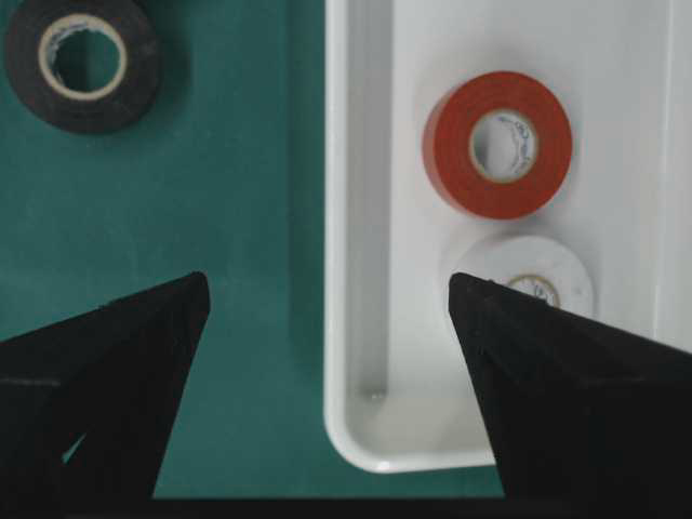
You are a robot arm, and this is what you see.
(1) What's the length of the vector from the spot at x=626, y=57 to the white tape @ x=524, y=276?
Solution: 13.1 cm.
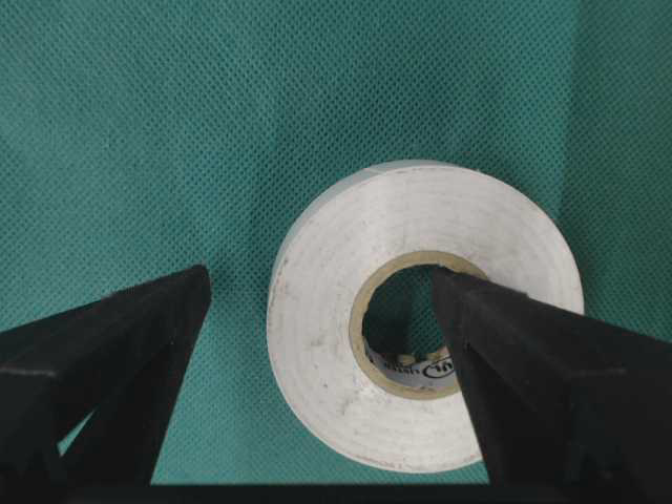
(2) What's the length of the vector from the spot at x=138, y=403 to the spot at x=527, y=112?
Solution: 11.7 cm.
